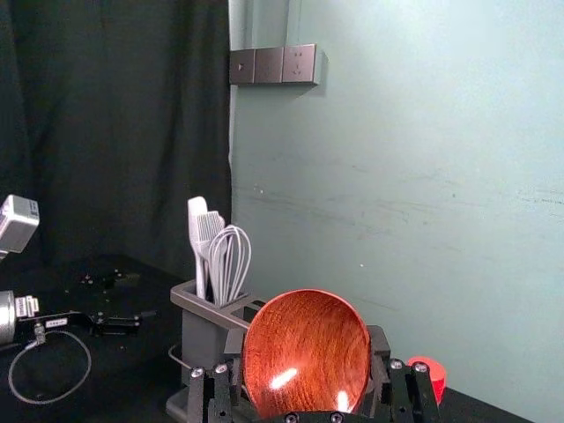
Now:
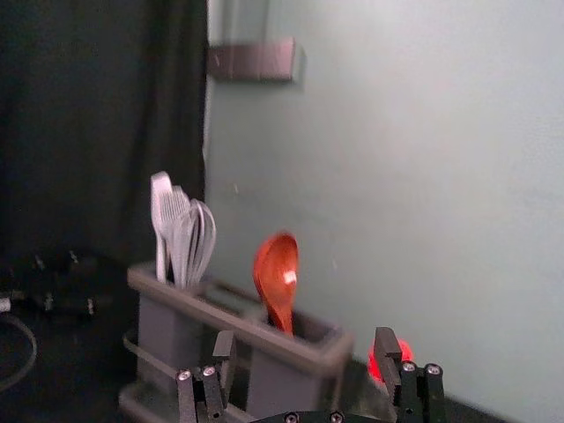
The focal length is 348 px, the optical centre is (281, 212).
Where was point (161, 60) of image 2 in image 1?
[185, 70]
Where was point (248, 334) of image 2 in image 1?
hidden
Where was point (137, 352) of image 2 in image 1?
[181, 363]
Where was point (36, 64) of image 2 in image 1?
[71, 85]
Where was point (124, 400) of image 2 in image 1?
[171, 407]
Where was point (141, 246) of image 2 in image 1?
[173, 251]
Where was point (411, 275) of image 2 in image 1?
[440, 276]
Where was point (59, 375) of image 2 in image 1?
[110, 383]
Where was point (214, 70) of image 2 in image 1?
[237, 77]
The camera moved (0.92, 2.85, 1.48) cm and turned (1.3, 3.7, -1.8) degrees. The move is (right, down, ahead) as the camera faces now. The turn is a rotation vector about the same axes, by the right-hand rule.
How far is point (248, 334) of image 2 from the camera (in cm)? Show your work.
In image 1: hidden, so can't triangulate
Estimated depth ≈ 28.1 cm
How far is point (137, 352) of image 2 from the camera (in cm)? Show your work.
In image 1: (181, 363)
Lens distortion: small
With the camera's turn undone = (181, 363) rotated by (-1.3, -3.7, 1.8) degrees = (150, 372)
Shift in y = 372 - 352 = 20 px
Pixels from centre = 372 - 212 = 160 px
Depth = (focal length · move down - pixels from centre · move ahead) / shift = (348 · 2.85 - 160 · 1.48) / 20 = (991.8 - 236.8) / 20 = 755 / 20 = 37.8 cm
